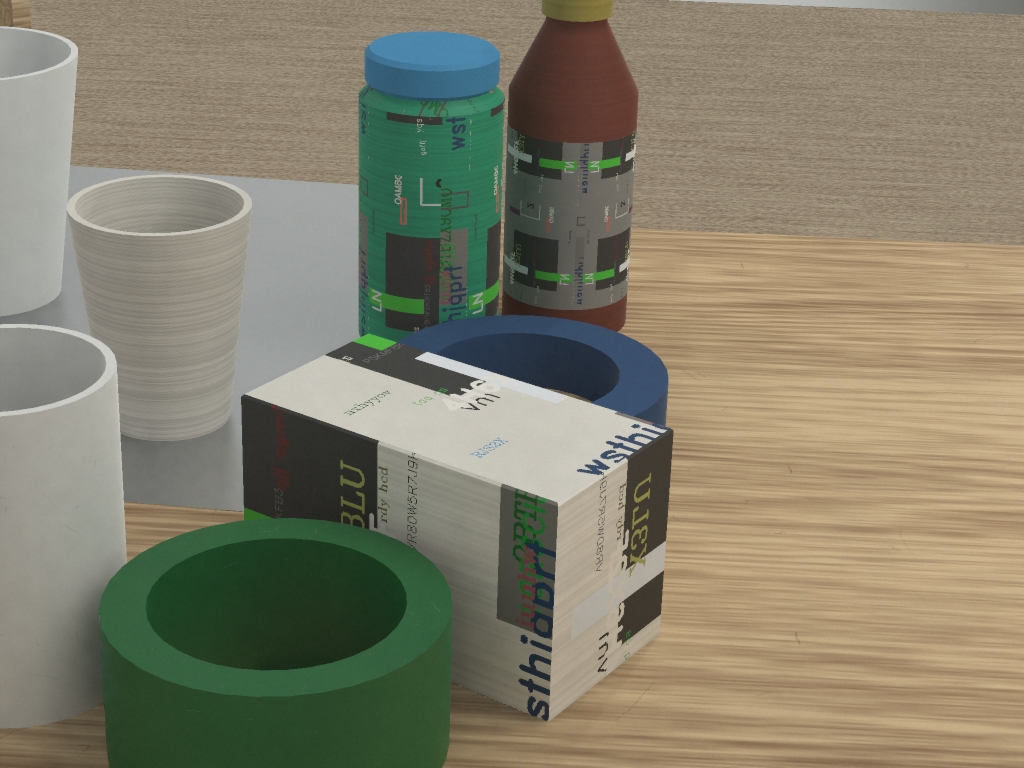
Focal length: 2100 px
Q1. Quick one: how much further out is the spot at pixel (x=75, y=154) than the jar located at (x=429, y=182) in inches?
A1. Around 126.3 inches, I think.

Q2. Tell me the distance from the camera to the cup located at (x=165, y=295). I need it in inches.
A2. About 30.8 inches.

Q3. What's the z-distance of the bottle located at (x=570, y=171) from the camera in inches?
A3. Looks like 34.9 inches.

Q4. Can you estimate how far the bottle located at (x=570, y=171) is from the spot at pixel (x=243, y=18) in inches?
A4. That's roughly 167.9 inches.

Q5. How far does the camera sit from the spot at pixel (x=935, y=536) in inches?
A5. I'd estimate 30.1 inches.

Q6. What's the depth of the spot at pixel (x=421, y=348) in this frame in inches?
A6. Somewhere near 33.3 inches.

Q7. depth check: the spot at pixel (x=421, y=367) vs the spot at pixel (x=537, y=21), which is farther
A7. The spot at pixel (x=537, y=21) is the more distant one.

